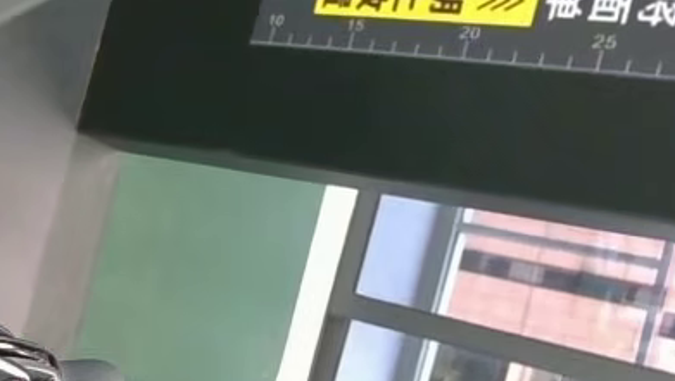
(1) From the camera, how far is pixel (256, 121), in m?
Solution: 0.329 m
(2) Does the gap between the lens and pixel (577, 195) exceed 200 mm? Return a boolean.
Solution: True
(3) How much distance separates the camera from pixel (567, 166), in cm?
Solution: 28.4 cm
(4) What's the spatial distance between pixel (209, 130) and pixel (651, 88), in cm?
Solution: 17.1 cm
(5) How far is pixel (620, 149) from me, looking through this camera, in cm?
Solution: 28.1 cm
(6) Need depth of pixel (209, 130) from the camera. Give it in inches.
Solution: 13.2 in
